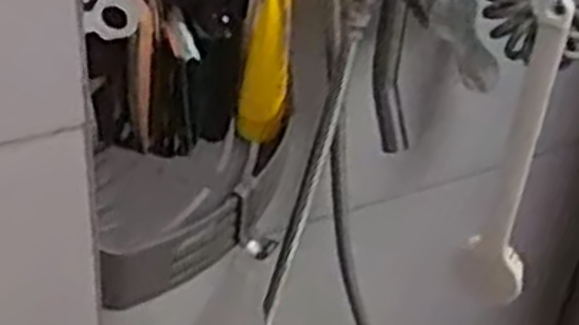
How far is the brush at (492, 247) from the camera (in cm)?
83.7
